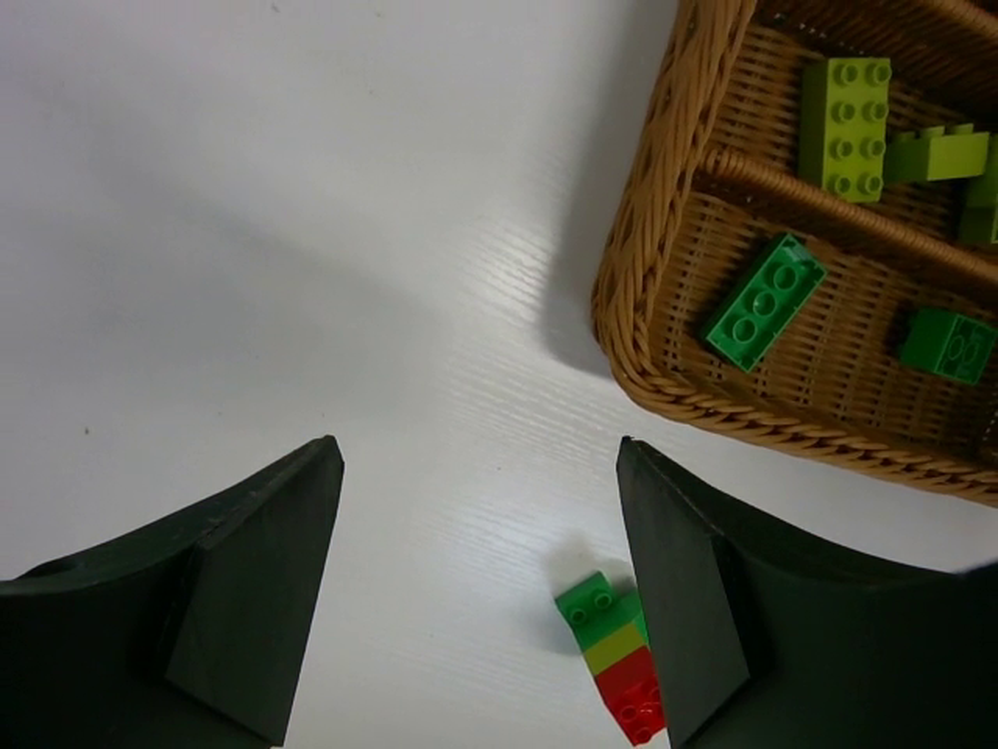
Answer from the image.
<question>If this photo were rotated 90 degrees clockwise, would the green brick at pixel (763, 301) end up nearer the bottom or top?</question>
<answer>bottom</answer>
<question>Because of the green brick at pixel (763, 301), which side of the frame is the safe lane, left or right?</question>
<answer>left</answer>
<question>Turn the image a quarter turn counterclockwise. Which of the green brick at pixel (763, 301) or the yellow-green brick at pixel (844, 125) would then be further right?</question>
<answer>the green brick</answer>
